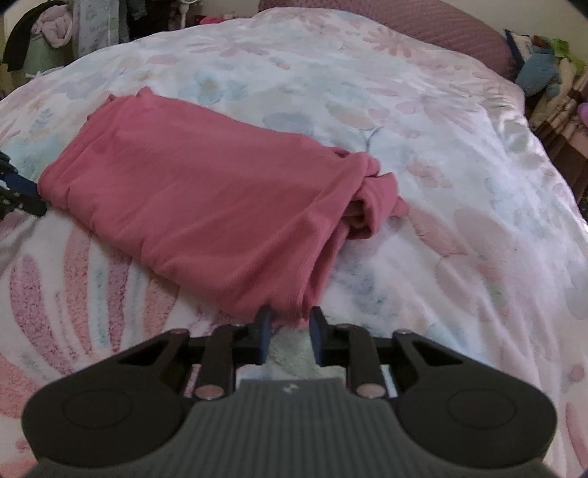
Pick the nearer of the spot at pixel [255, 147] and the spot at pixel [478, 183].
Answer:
spot at pixel [255, 147]
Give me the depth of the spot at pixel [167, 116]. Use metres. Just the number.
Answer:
0.330
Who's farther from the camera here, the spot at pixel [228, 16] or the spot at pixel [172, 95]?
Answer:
spot at pixel [228, 16]
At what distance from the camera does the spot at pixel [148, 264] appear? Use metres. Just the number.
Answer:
0.191
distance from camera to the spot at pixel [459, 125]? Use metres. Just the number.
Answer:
0.559
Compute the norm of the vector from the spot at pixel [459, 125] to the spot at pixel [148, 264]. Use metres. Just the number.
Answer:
0.727
